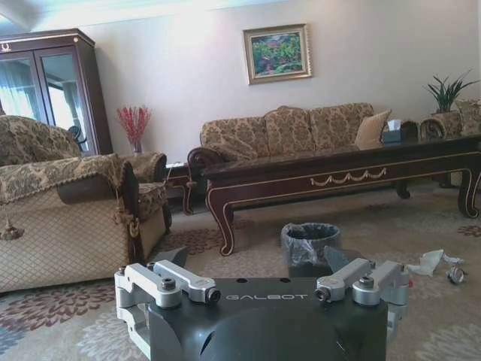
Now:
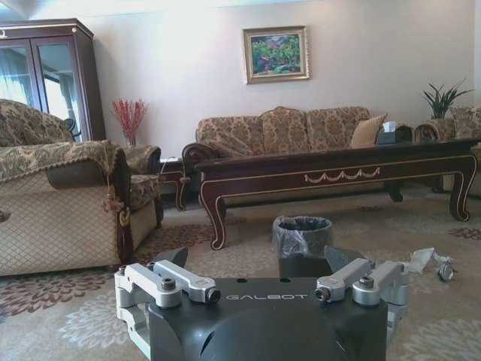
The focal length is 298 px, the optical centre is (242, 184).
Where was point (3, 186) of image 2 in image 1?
[16, 203]
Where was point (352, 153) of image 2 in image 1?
[357, 155]
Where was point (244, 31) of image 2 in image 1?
[244, 31]
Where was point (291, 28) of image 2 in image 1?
[291, 26]
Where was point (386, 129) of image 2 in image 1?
[391, 127]
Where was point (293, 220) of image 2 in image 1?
[301, 227]
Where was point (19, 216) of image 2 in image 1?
[33, 232]
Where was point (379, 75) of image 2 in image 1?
[382, 70]
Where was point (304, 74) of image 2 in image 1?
[306, 72]
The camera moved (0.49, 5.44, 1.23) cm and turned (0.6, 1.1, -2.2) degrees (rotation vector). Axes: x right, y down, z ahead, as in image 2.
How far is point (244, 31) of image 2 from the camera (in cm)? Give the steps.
Match in image 1: (244, 31)
Lens distortion: small
Corrected for the turn = (244, 31) rotated by (-0.6, -1.1, 2.2) degrees = (244, 35)
Disparity in y = 35 - 31 = 4 px, too small to triangulate
Depth by eye ~ 363.5 cm
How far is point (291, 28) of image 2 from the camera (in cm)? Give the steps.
Match in image 1: (291, 26)
Lens distortion: small
Corrected for the turn = (291, 26) rotated by (-0.6, -1.1, 2.2) degrees = (291, 32)
Disparity in y = 32 - 28 = 4 px, too small to triangulate
Depth by eye ~ 366.5 cm
